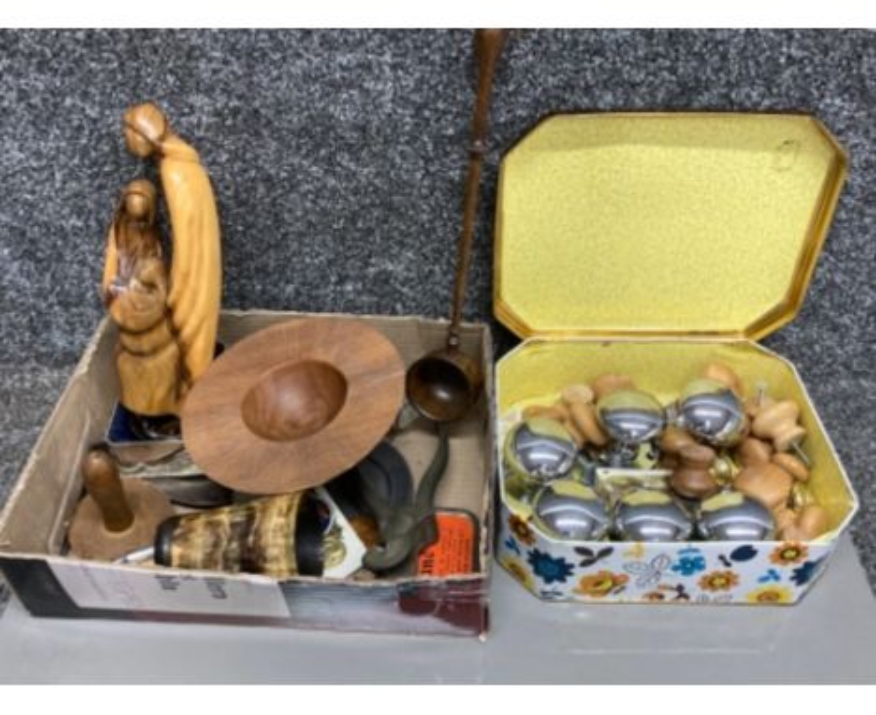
How far away does the tall carved wooden statue sit from the point where this was shot, in cm?
104.6 cm

Sanity check: how long is the tall carved wooden statue really, in cm?
25.0 cm

What's the tall carved wooden statue's width, in cm?
9.4 cm

